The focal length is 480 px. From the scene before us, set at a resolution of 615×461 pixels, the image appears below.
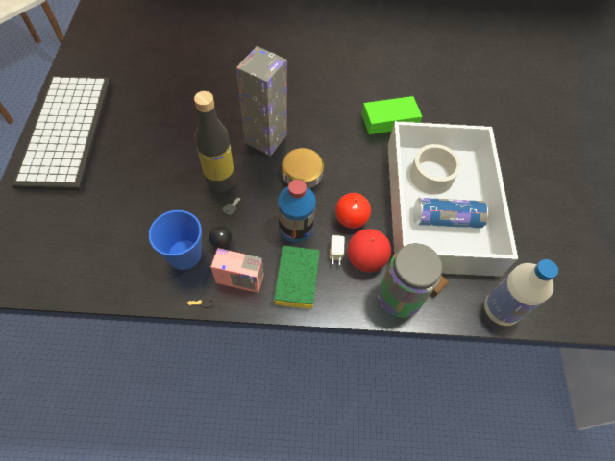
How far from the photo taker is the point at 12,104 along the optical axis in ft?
7.390

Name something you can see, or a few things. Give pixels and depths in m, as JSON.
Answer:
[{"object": "bottle", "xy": [296, 211], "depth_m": 0.827}, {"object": "sponge", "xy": [297, 278], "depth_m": 0.851}, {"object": "can", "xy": [451, 212], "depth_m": 0.902}, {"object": "cup", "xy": [177, 238], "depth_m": 0.894}]

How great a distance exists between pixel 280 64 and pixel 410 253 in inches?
15.97

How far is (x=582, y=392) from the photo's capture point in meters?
1.626

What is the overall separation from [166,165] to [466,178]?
0.626 m

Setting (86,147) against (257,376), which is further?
(257,376)

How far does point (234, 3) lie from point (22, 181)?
69.4 centimetres

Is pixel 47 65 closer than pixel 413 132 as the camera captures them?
No

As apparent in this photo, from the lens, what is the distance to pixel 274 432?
1604 millimetres

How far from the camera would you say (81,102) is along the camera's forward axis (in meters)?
1.044

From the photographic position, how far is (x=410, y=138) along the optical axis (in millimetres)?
1011

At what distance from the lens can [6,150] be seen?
6.962 ft

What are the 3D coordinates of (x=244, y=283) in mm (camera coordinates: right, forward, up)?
(-111, 840, -94)

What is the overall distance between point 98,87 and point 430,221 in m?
0.779

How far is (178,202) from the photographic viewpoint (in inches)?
37.40

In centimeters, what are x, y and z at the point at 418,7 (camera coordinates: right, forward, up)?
(29.6, 127.5, 59.6)

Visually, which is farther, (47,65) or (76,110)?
(47,65)

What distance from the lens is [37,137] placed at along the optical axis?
992 mm
